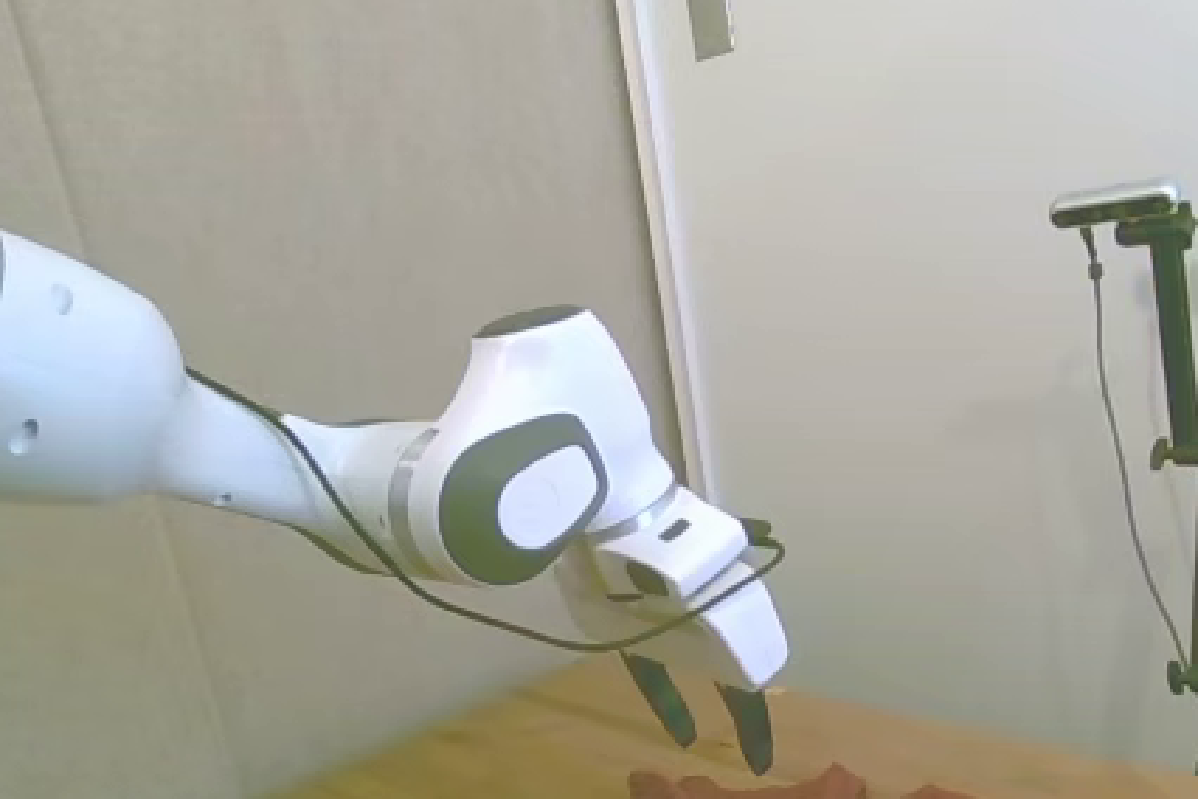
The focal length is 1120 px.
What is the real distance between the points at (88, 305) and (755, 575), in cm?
38.2
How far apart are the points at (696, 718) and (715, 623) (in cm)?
19.0
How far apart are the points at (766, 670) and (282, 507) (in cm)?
30.1
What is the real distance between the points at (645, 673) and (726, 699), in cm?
9.3
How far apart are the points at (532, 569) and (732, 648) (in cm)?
13.5
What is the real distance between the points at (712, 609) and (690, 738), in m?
0.202
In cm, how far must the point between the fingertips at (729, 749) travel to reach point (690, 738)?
3.6
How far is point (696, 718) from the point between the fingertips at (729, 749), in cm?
3.9
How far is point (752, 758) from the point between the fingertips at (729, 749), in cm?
4.8
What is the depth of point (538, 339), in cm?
64.0
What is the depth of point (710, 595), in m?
0.681
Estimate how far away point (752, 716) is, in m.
0.768
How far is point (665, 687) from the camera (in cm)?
82.2
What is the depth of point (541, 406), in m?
0.637
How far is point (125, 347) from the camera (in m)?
0.458
